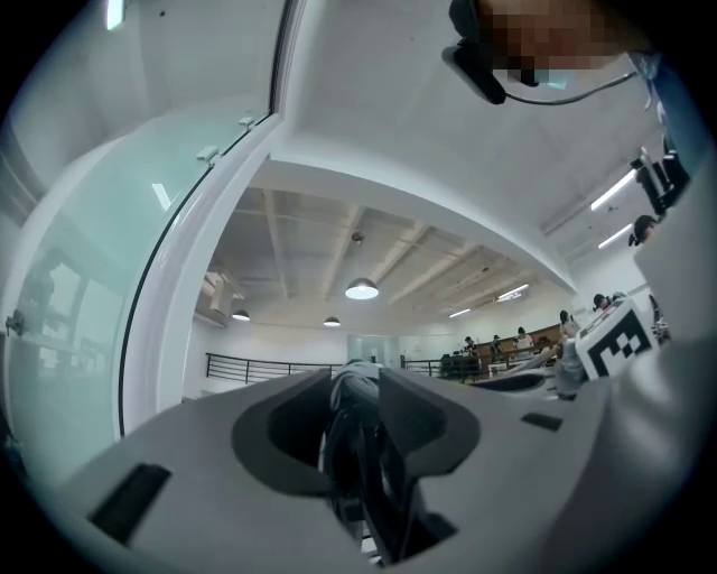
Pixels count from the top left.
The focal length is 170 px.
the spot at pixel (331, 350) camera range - 5.96 m
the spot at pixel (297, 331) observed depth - 5.76 m
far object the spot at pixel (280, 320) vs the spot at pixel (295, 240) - The spot at pixel (280, 320)
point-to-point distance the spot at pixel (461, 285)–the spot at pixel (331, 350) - 5.30 m
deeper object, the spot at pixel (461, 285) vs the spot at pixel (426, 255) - The spot at pixel (461, 285)
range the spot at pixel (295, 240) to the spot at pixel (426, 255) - 3.38 m
